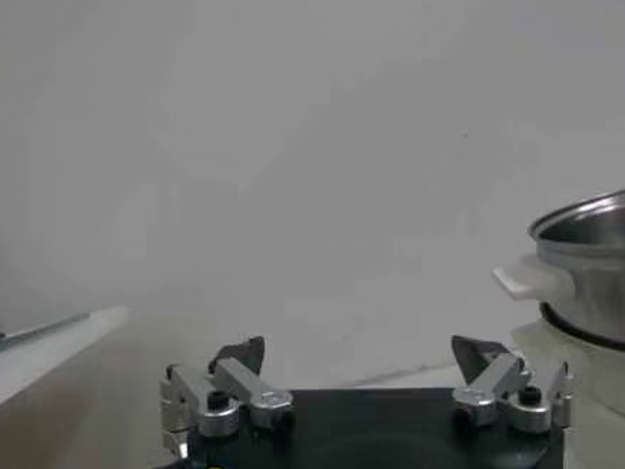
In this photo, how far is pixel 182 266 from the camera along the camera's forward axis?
0.73m

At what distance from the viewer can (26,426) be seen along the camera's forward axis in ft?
2.59

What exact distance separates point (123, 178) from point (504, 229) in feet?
1.86

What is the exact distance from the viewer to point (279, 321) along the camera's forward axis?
72.4 cm

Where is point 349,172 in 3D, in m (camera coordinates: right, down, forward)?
(0.054, -0.090, 0.683)

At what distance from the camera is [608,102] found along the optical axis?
631mm

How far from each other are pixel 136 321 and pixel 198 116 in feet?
1.08

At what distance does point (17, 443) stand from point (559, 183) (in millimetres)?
948

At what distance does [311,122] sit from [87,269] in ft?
1.36

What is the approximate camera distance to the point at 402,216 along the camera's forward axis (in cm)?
68.3

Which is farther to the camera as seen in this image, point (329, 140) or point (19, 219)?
point (19, 219)

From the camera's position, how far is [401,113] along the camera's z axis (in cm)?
66.5

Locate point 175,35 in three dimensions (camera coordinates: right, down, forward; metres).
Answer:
(-0.197, -0.287, 0.686)

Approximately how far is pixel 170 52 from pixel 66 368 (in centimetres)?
52.1

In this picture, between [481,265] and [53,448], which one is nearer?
[481,265]

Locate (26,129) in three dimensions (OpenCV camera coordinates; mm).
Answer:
(-433, -159, 727)

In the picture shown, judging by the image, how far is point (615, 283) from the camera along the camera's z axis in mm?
296

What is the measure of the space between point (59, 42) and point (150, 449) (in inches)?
25.37

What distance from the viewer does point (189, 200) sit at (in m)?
0.71

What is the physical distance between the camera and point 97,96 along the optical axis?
709mm
